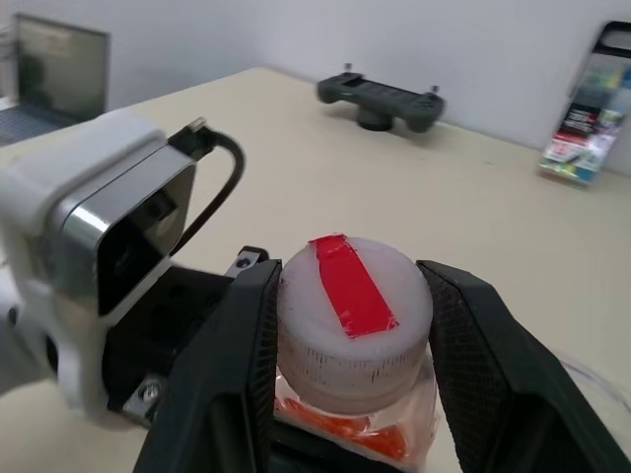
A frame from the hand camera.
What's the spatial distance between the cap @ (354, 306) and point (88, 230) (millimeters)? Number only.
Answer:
67
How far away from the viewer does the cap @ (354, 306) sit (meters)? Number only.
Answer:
0.086
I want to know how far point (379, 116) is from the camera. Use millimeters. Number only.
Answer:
621
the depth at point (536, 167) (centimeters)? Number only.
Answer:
57.1
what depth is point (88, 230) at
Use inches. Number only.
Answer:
3.7
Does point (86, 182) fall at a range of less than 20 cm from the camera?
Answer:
Yes
